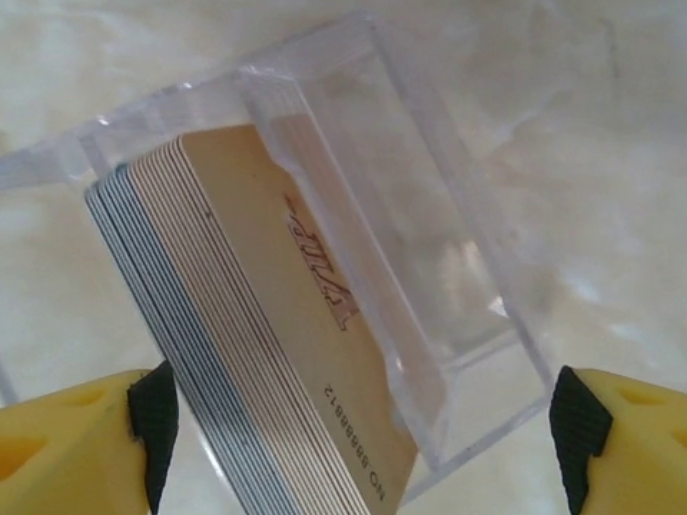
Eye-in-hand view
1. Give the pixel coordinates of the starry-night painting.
I can't tell, because I don't see any starry-night painting.
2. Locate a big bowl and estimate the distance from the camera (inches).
This image doesn't seem to have a big bowl in it.
3. Tell me how far into the scene the card holder seen at column 374, row 165 sits, measured from the camera. Tell me briefly.
6.9 inches or so.
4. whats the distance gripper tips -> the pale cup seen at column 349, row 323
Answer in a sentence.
No pale cup in view, so I can't say.
